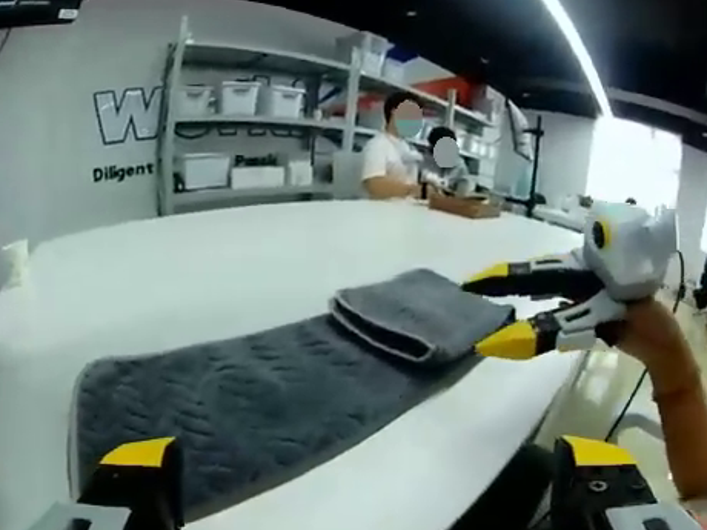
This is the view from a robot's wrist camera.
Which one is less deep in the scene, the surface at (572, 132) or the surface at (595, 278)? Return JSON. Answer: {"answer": "surface at (595, 278)"}
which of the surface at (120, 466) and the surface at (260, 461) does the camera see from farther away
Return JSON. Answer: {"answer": "surface at (260, 461)"}
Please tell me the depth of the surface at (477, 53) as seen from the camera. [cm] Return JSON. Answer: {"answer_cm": 365.3}
